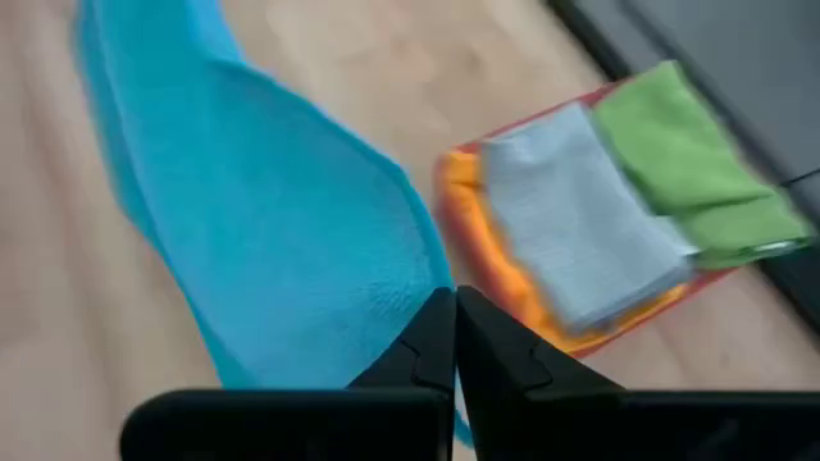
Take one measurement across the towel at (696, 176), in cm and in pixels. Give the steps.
True size ~ 17.8 cm
Opposite edges: (622, 85), (762, 257)
Size in the image = sqrt((762 - 622)**2 + (257 - 85)**2) = 222 px
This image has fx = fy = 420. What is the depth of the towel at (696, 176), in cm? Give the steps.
Distance from the camera = focal length * true size / size in the image = 420 * 17.8 / 222 = 33.7 cm
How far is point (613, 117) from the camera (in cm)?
36.3
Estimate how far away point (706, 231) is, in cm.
32.4
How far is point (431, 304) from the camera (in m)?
0.093
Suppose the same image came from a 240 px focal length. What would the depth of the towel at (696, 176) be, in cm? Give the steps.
Distance from the camera = focal length * true size / size in the image = 240 * 17.8 / 222 = 19.2 cm
